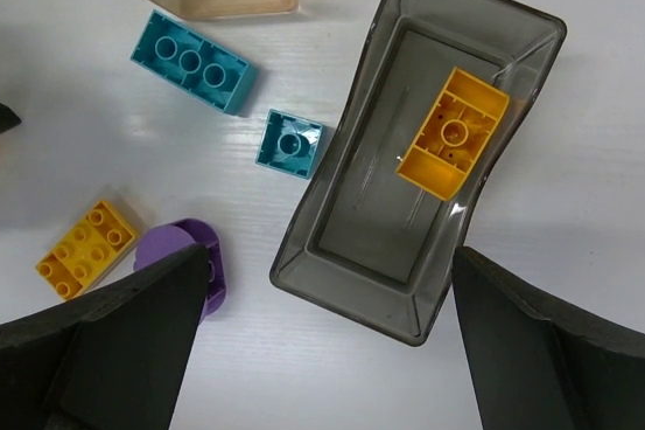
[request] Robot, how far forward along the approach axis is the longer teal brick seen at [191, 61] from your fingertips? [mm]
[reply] Measured along the approach axis, the fingertips are short of the longer teal brick seen at [191, 61] by 146 mm.
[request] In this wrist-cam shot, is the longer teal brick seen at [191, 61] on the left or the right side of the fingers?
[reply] Relative to the gripper, the longer teal brick seen at [191, 61] is on the left.
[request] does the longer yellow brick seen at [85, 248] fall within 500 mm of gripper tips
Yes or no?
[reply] yes
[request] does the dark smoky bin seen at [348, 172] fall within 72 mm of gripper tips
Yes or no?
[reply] no
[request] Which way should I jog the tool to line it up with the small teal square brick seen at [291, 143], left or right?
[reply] The side of the gripper that the small teal square brick seen at [291, 143] is on is the left.
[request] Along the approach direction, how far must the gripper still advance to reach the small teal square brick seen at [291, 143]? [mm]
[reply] The fingertips would draw level with the small teal square brick seen at [291, 143] after a forward move of 108 mm.
